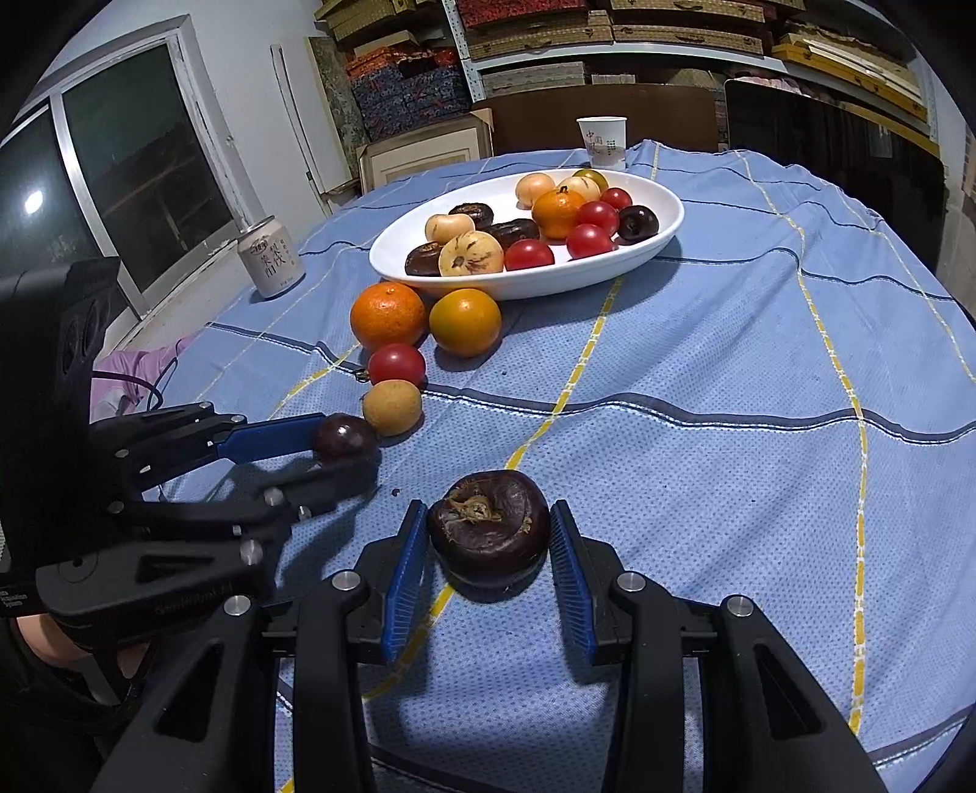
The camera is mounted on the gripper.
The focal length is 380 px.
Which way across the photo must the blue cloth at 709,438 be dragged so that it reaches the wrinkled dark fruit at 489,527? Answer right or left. left
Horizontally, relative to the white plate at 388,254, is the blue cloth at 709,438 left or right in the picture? right
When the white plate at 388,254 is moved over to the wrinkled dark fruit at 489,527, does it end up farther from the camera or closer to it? closer
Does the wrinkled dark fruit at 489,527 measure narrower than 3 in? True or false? true
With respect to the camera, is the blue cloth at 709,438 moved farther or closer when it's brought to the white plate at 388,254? farther
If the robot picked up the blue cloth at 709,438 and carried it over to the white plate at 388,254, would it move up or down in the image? up
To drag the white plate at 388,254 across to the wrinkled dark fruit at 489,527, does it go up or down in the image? down
